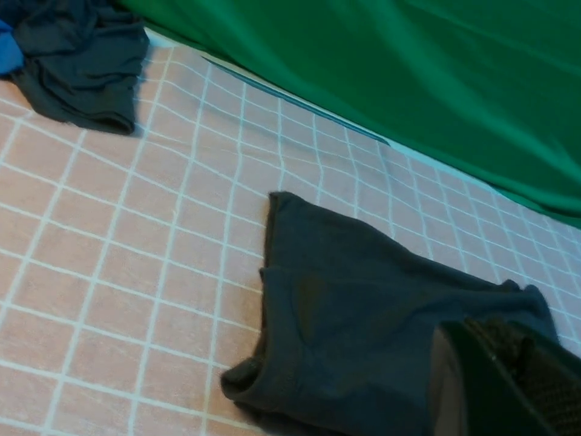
| closer to viewer the point at <220, 409> vs the point at <304, 214> | the point at <220, 409> |
| nearer to lens (the point at <399, 211> / the point at <157, 134>) | the point at <157, 134> |
| the point at <499, 307> range from camera | 571 millimetres |
